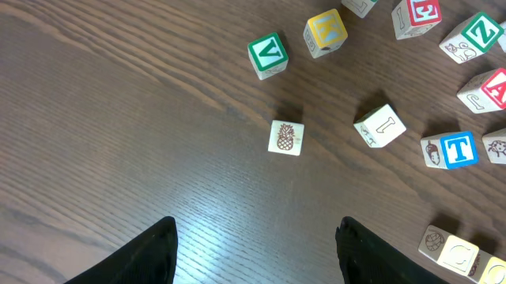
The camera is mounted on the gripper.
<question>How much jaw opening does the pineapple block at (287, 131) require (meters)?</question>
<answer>0.029</answer>
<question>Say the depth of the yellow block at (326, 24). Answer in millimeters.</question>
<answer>240</answer>
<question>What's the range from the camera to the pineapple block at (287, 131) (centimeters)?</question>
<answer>23.9</answer>
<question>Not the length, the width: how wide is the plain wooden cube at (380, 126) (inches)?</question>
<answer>1.4</answer>
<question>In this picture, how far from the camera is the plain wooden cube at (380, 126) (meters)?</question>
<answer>0.237</answer>
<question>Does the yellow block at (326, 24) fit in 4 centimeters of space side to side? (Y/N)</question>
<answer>Y</answer>
